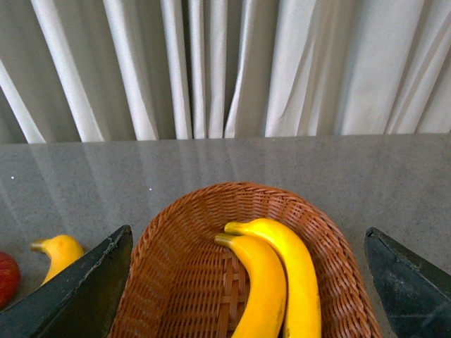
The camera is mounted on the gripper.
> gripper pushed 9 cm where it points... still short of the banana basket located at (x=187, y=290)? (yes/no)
Yes.
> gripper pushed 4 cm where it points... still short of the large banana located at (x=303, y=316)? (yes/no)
Yes.
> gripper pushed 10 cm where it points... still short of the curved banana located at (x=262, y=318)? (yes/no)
No.
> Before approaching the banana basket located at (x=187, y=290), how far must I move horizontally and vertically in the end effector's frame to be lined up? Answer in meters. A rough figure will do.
0.05 m left, 0.21 m down.
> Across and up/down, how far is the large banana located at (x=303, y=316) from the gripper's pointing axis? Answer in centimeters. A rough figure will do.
6 cm right, 17 cm down.
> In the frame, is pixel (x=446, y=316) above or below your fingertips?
Below.
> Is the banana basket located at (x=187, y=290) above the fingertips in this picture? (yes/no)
No.
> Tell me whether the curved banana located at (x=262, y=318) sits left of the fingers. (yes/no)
No.
